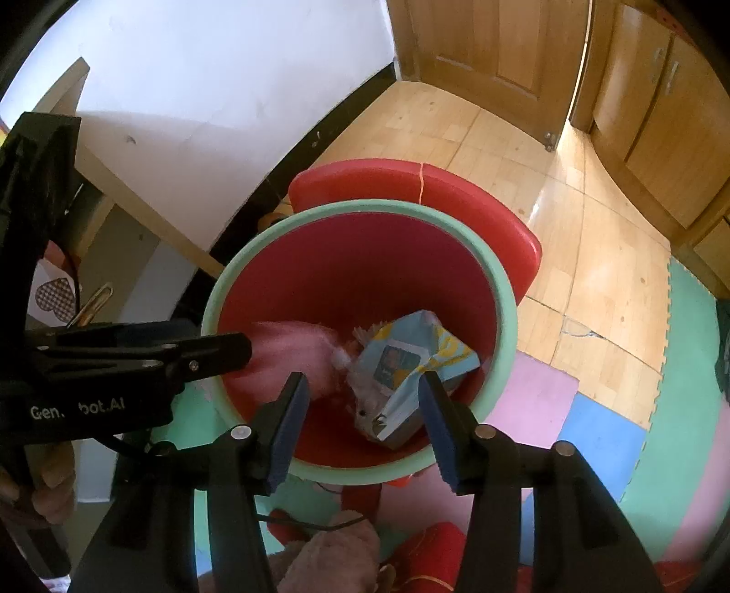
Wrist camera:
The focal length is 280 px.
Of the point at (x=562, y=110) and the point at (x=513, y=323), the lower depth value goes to the point at (x=513, y=323).
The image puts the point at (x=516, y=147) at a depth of 0.828 m.
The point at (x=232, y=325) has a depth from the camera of 0.235 m.
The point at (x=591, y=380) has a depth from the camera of 0.543 m.
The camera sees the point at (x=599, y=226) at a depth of 0.664 m.
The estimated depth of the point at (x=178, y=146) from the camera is 0.521 m.
